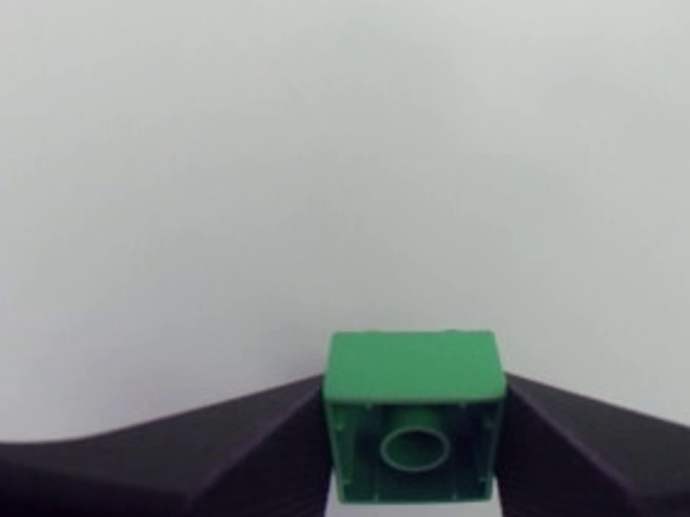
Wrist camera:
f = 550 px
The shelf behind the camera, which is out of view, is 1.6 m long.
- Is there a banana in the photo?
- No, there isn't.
- Depth-wise, which is further back, the spot at pixel column 118, row 364 or the spot at pixel column 486, row 245? Tell me briefly.
- Farther: the spot at pixel column 118, row 364
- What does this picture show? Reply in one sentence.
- A green toy brick with its hollow underside showing is held between two dark gripper fingers in front of a plain, pale surface.
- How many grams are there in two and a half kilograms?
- 2,500 grams
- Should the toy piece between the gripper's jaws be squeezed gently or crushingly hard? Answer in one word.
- Gently
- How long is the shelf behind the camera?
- 1.6 m
- Estimate the distance from the camera to the green brick near column 415, row 376. I need it in millimeters. Roughly is fine. Tell me briefly.
- Depth: 94 mm.
